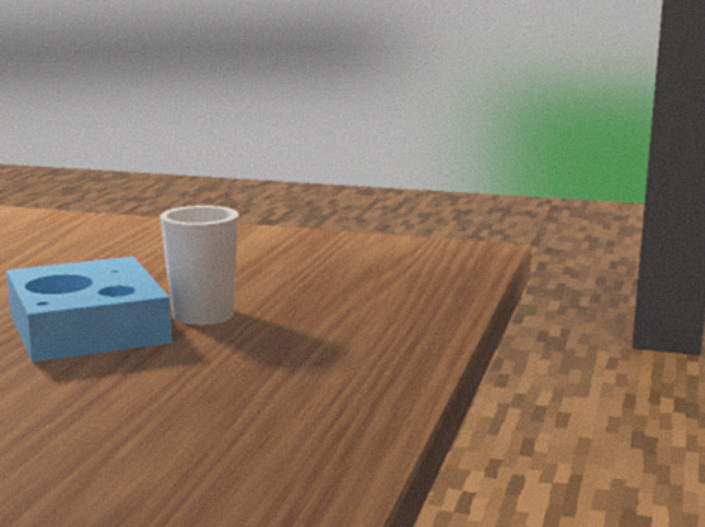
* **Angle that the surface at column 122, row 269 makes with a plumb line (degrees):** 89 deg
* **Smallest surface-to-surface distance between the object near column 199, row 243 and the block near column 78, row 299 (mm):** 11 millimeters
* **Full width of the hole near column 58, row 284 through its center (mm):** 42 millimeters
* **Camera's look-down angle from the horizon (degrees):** 16 deg
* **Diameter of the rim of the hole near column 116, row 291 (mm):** 23 millimeters
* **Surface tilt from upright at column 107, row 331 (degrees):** 0 deg
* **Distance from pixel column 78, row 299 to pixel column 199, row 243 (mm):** 81 millimeters
